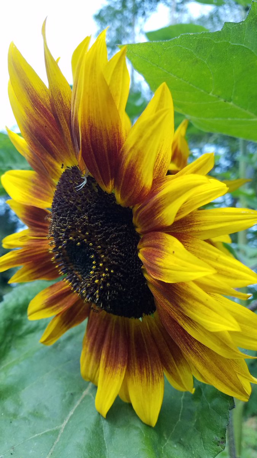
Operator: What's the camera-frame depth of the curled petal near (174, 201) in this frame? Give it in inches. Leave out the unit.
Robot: 7.9
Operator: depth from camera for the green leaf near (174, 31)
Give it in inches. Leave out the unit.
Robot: 15.3
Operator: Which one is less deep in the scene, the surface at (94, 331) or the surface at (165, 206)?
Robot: surface at (165, 206)
